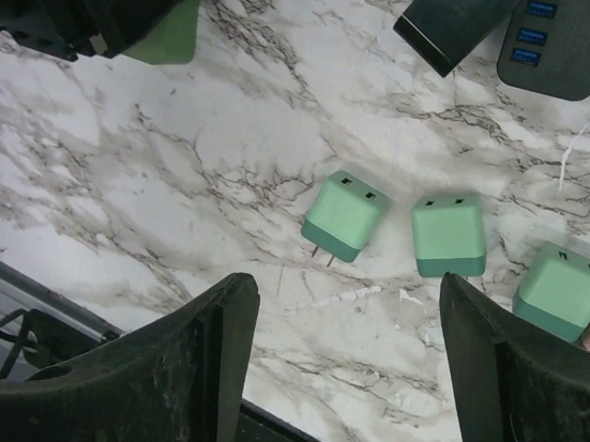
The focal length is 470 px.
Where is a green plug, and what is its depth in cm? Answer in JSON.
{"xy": [445, 216], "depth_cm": 27.2}
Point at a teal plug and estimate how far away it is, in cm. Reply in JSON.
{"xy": [565, 283], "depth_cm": 26.3}
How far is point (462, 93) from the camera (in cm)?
26.9
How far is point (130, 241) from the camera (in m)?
0.39
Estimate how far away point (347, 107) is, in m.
0.29
